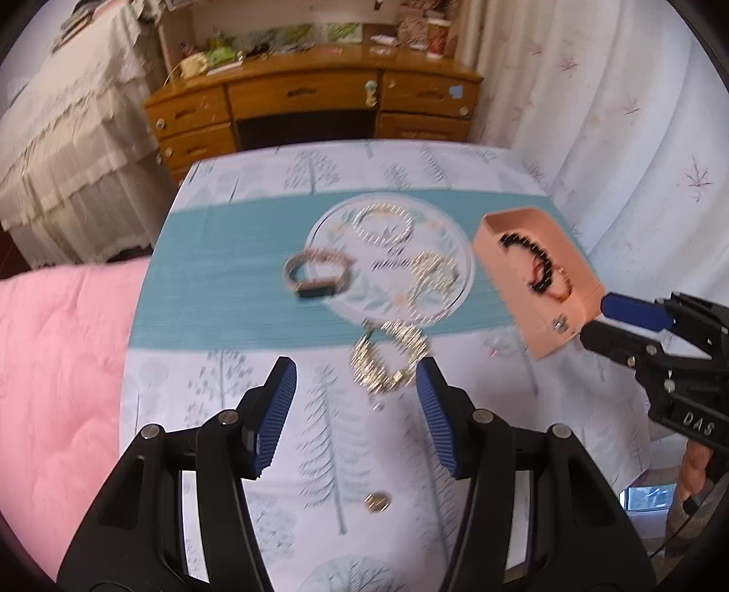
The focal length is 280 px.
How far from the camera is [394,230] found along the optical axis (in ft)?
1.15

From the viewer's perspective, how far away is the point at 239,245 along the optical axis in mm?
334

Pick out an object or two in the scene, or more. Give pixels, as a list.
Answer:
- pink quilt [59, 364]
- gold chain bracelet [387, 355]
- gold ring [377, 502]

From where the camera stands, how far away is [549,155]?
21.17 inches

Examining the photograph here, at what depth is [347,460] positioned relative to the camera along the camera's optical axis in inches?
8.27

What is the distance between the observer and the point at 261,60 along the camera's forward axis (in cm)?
71.6

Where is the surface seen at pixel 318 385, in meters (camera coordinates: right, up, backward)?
(-0.036, -0.092, -0.246)

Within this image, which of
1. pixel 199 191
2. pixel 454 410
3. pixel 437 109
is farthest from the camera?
pixel 437 109

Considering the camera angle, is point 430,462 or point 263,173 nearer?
point 430,462

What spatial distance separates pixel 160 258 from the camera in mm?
322

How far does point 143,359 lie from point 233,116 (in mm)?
850

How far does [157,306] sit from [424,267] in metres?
0.33

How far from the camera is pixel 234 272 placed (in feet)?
1.02

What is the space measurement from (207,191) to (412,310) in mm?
370

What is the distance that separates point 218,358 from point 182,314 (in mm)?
77

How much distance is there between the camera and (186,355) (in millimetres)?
254

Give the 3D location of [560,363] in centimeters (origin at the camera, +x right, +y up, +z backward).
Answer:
(23.6, -8.9, -25.4)

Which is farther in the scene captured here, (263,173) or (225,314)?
(263,173)
